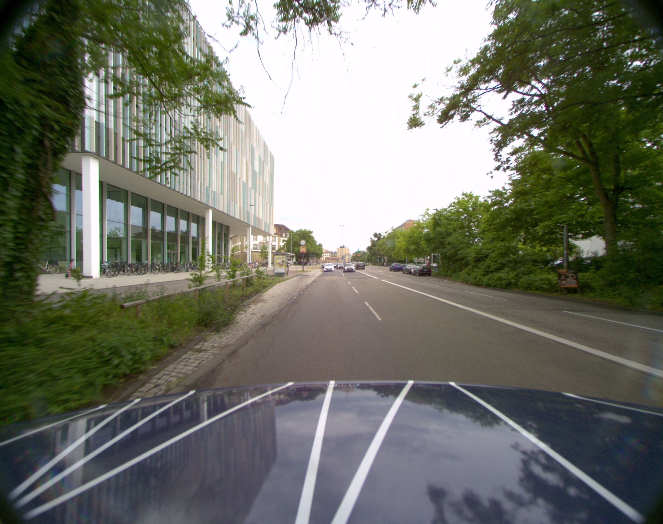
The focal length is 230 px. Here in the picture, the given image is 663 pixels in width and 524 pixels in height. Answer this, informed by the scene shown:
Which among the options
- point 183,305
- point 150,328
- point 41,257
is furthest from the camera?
point 183,305

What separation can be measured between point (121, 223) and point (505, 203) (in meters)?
37.8

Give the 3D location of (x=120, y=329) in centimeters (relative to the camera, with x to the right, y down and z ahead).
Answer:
(-376, 114, 412)

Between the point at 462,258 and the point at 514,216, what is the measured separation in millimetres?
5068

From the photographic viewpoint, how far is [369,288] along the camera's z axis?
14782mm

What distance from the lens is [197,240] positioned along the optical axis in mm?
34182

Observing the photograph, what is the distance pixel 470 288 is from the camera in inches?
655

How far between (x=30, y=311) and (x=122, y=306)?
9.21ft

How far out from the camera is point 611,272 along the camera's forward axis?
32.0 feet

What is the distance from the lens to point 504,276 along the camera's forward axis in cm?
1458

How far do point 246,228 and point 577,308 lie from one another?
4775 cm

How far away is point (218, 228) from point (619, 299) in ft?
169

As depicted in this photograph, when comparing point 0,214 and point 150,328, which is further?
point 150,328

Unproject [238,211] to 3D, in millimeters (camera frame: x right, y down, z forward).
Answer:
(-14877, -8355, 36861)

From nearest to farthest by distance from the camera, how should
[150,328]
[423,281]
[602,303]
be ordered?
[150,328] < [602,303] < [423,281]

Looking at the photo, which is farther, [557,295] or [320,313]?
[557,295]

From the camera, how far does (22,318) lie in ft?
9.65

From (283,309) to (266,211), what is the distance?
4701 centimetres

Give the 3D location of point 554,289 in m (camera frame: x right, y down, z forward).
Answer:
(11.06, 1.23, 11.60)

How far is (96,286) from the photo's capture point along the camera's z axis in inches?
495

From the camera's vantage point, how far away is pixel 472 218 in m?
30.9

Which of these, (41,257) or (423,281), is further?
(423,281)

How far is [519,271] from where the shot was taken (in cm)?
1443
